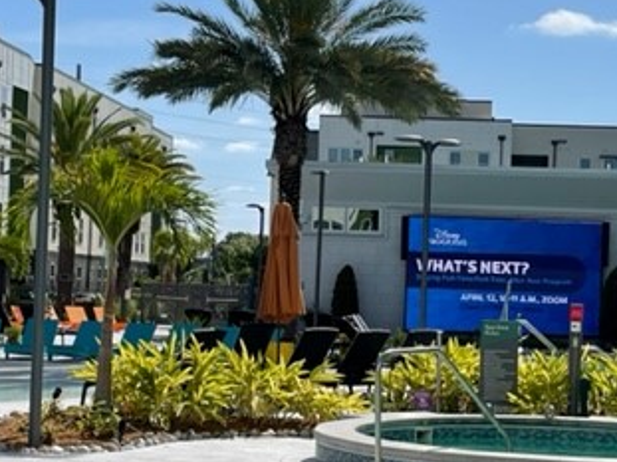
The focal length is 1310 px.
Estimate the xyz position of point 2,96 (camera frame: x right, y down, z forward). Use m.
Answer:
(-15.72, -6.96, 69.10)

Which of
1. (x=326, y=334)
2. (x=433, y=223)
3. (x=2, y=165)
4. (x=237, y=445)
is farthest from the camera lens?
(x=2, y=165)

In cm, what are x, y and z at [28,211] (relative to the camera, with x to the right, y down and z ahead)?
(-872, -62, 4177)

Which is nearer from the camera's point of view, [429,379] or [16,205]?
[429,379]

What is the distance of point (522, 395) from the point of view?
1523cm

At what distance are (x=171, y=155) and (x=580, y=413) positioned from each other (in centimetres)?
3966

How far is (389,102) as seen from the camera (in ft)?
103

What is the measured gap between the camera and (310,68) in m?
29.7

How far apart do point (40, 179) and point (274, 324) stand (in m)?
8.56

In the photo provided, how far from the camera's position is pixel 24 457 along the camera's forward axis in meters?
12.8

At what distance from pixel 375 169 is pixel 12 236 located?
36.5ft

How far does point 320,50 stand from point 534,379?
15.9 meters

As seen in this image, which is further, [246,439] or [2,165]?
[2,165]

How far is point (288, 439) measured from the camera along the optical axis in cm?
1491

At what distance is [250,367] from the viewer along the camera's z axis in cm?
1571

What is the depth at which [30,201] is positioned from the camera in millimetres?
40490

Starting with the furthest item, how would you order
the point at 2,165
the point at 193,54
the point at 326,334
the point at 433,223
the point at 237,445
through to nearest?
the point at 2,165 > the point at 433,223 > the point at 193,54 > the point at 326,334 > the point at 237,445

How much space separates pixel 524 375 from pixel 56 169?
30.3m

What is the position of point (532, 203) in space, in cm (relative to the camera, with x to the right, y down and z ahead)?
(690, -86, 3994)

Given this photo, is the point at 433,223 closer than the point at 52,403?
No

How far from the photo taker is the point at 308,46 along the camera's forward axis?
29.8 meters

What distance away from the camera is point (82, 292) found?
7535 centimetres

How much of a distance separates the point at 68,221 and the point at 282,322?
1977cm
